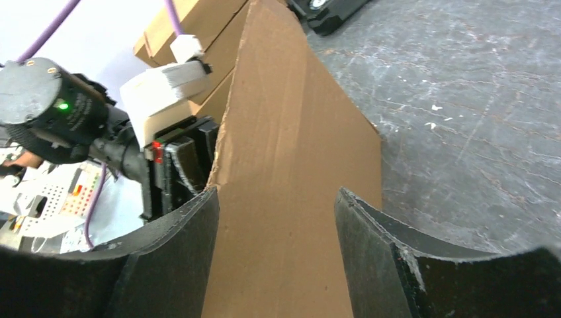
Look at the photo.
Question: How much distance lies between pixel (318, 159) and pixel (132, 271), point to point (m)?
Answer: Around 0.181 m

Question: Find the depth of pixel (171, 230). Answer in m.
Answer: Around 0.087 m

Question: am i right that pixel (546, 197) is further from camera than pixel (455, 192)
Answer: No

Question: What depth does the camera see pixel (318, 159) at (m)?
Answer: Around 0.228 m

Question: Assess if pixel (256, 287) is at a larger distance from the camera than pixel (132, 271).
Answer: Yes

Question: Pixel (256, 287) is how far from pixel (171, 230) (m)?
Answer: Around 0.084 m

